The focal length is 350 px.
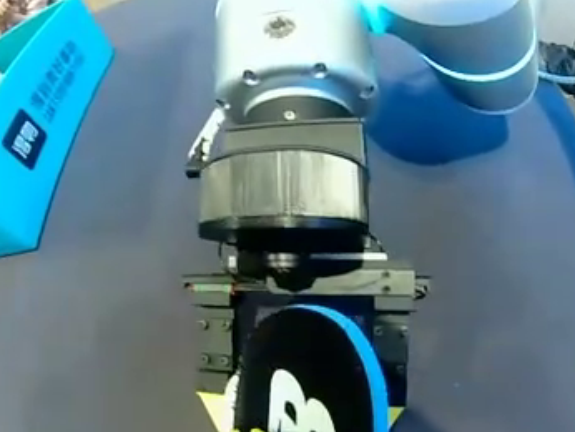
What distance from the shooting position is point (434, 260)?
25.3 centimetres

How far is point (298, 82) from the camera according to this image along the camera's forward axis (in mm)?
171

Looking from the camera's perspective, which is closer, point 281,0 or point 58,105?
point 281,0

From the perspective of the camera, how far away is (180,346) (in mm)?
241

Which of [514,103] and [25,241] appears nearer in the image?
[514,103]

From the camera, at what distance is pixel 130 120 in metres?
0.386

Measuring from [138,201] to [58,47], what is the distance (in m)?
0.268

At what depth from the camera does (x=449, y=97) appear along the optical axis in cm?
34.4

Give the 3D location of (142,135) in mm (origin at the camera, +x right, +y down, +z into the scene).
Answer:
(-159, -97, 367)

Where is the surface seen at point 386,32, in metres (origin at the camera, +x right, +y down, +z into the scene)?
(0.073, -0.137, 0.225)

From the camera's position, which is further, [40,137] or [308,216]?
[40,137]

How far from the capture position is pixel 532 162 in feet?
0.963

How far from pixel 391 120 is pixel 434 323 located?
19.7 centimetres

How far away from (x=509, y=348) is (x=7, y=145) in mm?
488

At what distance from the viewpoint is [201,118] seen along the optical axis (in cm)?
36.4

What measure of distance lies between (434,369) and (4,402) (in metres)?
0.393

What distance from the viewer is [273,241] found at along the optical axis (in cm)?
12.9

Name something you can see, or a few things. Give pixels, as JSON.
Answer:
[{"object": "blue-edged insole", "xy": [313, 397]}]
